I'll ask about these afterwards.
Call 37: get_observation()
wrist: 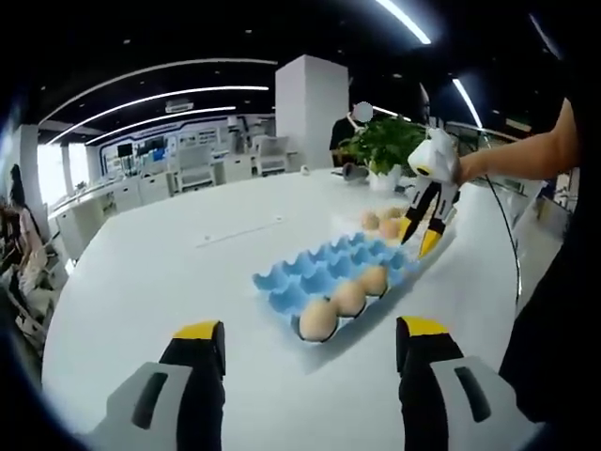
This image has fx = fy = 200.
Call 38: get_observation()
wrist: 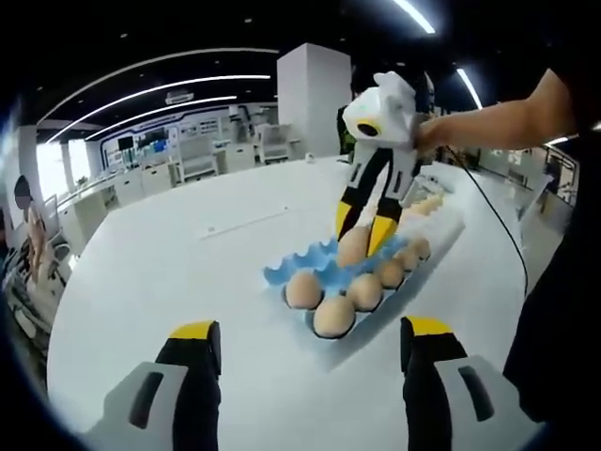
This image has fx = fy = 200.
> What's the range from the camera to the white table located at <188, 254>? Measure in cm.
about 34.8 centimeters
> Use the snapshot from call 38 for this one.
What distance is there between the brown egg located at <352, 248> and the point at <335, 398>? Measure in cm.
about 16.8 centimeters
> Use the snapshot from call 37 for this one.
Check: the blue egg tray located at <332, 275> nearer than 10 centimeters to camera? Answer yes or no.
no
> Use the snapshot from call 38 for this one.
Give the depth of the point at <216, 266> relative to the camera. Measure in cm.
about 32.2 centimeters
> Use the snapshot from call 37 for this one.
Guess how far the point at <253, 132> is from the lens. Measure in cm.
about 508.1 centimeters
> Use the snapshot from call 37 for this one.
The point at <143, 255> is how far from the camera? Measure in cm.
about 36.2 centimeters
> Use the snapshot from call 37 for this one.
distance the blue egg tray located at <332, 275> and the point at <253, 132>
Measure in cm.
about 578.5 centimeters
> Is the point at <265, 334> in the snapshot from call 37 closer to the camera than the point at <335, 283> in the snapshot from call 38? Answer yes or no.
yes
